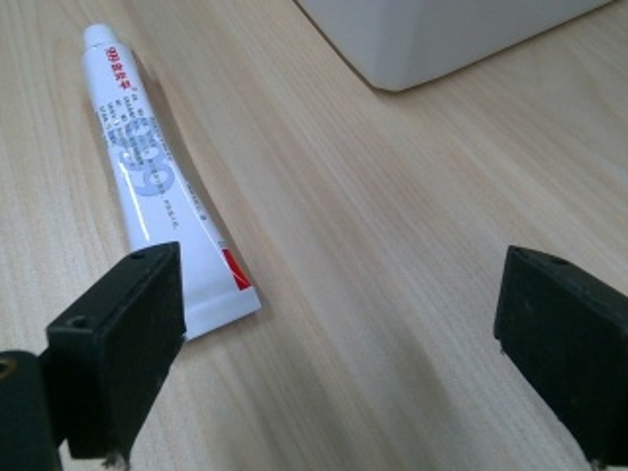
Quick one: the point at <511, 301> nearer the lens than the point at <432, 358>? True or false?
True

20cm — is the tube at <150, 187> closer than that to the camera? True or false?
True

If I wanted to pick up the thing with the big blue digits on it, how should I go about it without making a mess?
Gently, without squeezing hard

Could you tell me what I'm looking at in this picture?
A white squeeze tube with red and blue printing lies on a light wood-grain surface between two black gripper jaws, with part of a pale, smooth-sided object at the top.

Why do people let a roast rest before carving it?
So it keeps more of its juices

